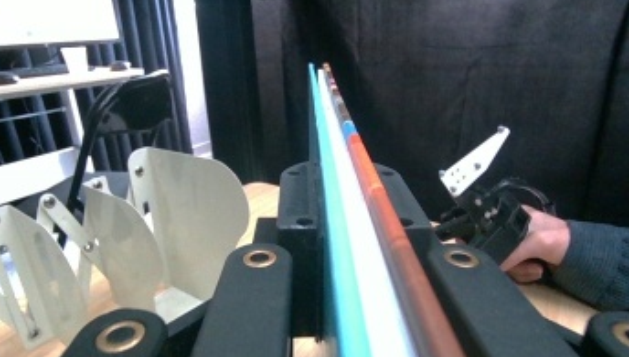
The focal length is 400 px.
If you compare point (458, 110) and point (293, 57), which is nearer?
point (458, 110)

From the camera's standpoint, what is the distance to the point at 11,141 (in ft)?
5.75

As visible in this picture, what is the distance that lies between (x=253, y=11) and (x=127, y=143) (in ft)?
3.88

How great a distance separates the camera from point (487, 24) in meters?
1.14

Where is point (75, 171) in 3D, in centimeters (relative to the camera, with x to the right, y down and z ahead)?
(-56.9, -1.7, 92.2)

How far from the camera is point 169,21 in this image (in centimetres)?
231.3

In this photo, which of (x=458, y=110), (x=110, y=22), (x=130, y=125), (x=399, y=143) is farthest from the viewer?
(x=110, y=22)

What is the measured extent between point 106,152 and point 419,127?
170.3 centimetres

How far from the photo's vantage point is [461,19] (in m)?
1.18

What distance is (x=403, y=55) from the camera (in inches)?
51.58

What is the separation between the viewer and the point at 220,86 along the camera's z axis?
5.090ft

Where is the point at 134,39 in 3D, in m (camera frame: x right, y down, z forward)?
(-0.987, -0.761, 2.141)

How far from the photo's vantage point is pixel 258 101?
64.37 inches

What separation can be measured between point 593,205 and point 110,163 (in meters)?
2.20

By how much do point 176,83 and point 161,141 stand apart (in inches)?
14.69

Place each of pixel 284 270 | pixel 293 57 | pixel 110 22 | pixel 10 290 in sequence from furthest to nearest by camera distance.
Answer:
pixel 110 22 → pixel 293 57 → pixel 10 290 → pixel 284 270

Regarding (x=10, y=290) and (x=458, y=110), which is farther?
(x=458, y=110)

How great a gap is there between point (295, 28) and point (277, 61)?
0.15m

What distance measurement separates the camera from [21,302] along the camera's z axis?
343mm

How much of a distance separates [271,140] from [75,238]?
1374mm

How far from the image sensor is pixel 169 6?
2.30 metres

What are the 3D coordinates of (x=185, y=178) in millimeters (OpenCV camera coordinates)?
(-127, 0, 386)

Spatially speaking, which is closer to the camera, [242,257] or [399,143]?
[242,257]
